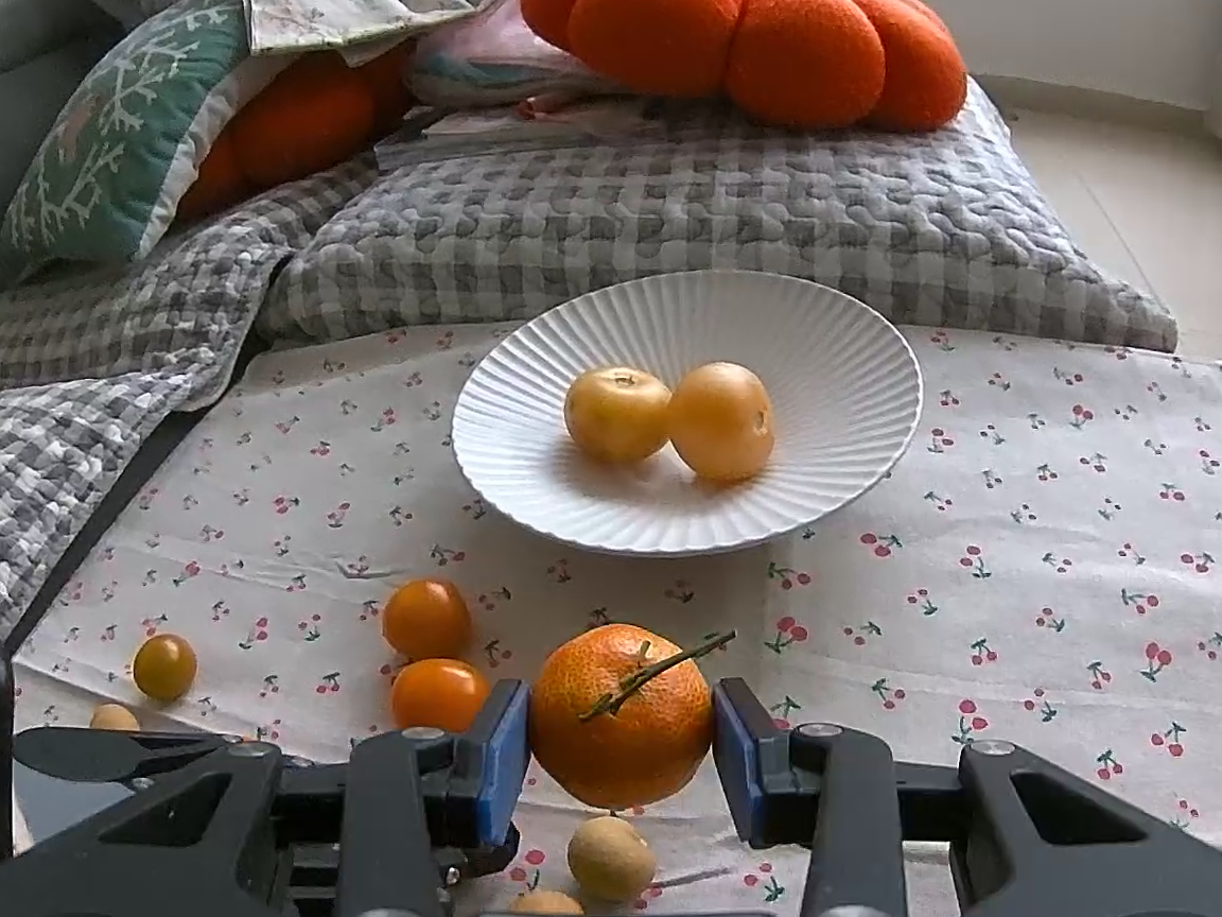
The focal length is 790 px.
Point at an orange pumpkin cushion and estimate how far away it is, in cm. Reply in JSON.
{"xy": [764, 21], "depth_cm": 45.6}
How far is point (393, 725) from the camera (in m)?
0.292
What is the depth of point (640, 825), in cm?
24.7
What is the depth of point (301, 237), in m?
0.589
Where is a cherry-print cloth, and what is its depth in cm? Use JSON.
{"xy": [1188, 582], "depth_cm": 27.6}
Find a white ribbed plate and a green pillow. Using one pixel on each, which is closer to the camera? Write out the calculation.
White ribbed plate: pixel (840, 376), depth ≈ 36.0 cm
Green pillow: pixel (104, 184), depth ≈ 50.3 cm
Comparison: 36.0 < 50.3
Closer: white ribbed plate
